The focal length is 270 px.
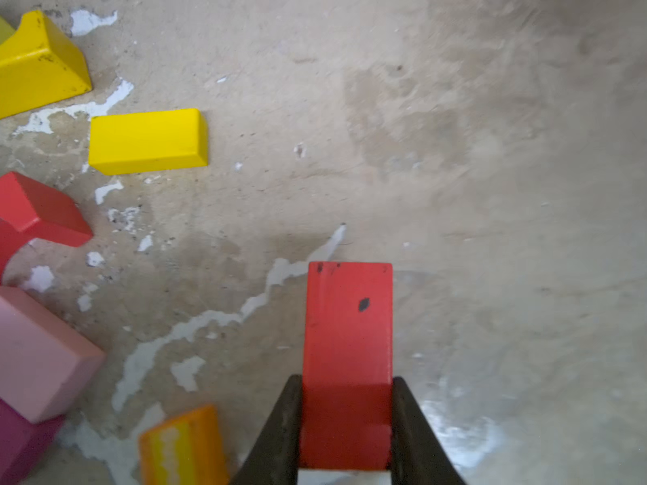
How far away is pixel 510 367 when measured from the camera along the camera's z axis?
0.454 ft

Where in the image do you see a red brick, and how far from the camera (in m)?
[347, 327], 0.090 m

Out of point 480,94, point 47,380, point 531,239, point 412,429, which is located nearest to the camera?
point 412,429

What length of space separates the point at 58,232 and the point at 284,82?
14.6 cm

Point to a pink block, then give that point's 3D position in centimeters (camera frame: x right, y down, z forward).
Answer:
(22, 348), at (-13.6, 4.5, 13.6)

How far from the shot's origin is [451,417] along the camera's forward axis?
0.442 feet

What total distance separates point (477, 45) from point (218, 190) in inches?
7.95

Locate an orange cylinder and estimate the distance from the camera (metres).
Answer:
[181,449], 0.123 metres

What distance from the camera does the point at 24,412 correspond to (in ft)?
0.426

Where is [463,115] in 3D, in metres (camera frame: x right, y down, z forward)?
(0.093, -0.079, 0.173)

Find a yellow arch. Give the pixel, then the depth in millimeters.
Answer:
(22, 71), 160 millimeters

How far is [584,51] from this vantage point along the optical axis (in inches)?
7.19

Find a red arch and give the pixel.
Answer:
[13, 214]

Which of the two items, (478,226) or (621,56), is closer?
(478,226)

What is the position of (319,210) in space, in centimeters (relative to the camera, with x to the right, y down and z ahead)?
(-0.2, -1.8, 16.1)

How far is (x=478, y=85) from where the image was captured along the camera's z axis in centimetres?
17.8

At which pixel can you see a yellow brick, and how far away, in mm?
(148, 140), 159 mm

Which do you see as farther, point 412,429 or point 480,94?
point 480,94

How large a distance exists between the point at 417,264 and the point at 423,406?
0.069 meters

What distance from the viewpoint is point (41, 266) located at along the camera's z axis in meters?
0.159

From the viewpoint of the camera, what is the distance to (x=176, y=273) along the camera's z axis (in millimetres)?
156

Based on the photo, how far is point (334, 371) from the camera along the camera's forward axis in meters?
0.088

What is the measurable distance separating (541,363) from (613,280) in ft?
0.219
